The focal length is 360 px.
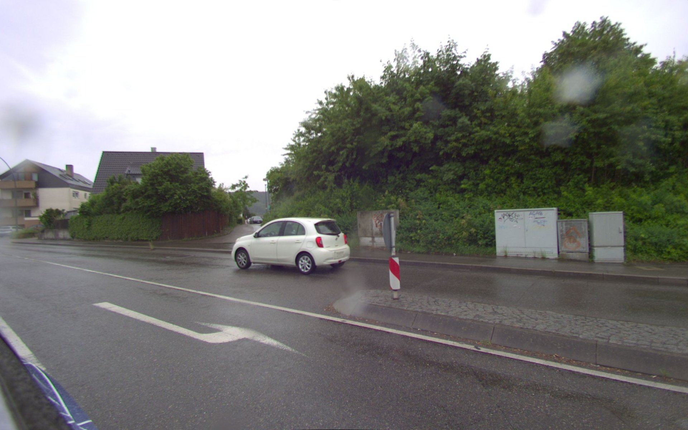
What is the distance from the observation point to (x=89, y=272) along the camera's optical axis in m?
11.1

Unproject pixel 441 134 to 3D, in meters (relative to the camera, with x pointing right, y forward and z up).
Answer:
(4.52, 15.74, 3.37)

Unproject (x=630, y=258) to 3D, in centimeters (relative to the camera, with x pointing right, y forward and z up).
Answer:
(857, 1048, -126)

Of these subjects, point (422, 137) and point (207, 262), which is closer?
point (207, 262)

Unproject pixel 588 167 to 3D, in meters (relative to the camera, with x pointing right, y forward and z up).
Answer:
(9.70, 13.91, 1.73)

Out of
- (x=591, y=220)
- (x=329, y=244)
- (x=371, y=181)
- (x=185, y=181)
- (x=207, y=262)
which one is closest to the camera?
(x=329, y=244)

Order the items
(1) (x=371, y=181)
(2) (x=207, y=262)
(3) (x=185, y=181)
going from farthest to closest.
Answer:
1. (3) (x=185, y=181)
2. (1) (x=371, y=181)
3. (2) (x=207, y=262)

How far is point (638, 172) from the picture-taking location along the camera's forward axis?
14093 millimetres

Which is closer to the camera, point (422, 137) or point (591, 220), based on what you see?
point (591, 220)

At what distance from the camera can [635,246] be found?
35.0 feet

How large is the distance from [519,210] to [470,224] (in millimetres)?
1715

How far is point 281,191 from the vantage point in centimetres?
3166

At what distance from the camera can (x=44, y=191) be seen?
5539cm

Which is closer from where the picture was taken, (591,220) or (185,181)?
(591,220)

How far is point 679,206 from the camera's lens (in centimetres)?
1187

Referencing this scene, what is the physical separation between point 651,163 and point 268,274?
44.1 feet

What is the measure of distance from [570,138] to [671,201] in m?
3.69

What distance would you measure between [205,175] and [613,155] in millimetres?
21242

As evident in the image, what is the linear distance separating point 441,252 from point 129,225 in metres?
20.4

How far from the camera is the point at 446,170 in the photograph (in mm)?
15345

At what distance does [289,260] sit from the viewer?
9.77m

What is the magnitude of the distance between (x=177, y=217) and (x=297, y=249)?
1602cm

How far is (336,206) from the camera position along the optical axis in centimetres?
1821
